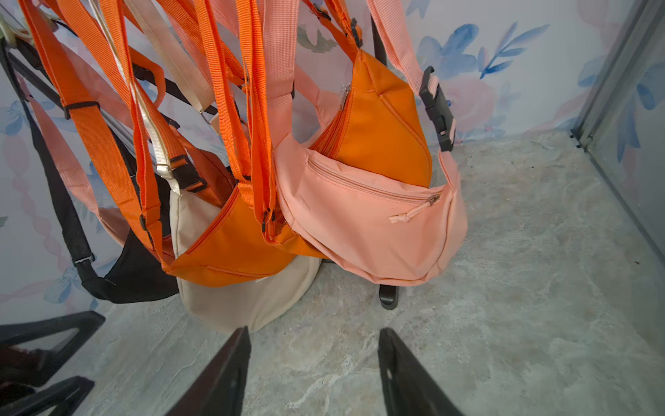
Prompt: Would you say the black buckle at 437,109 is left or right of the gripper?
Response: Right.

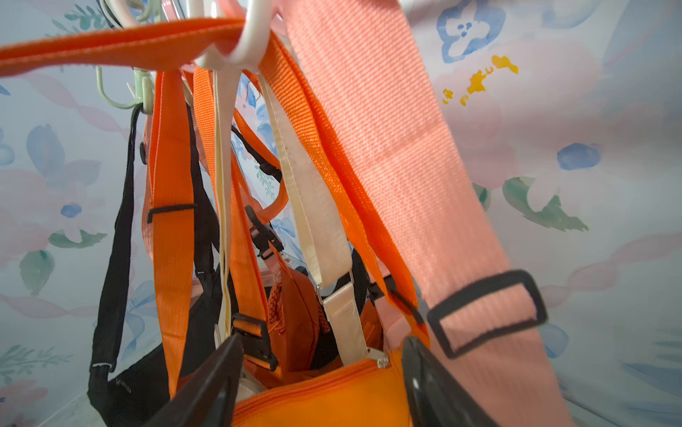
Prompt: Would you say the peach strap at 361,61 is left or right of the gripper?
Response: Right.

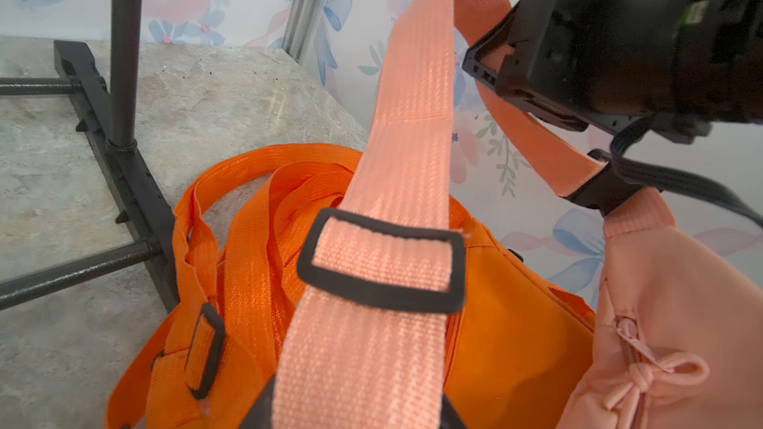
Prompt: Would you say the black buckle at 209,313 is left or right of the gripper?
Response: Left.

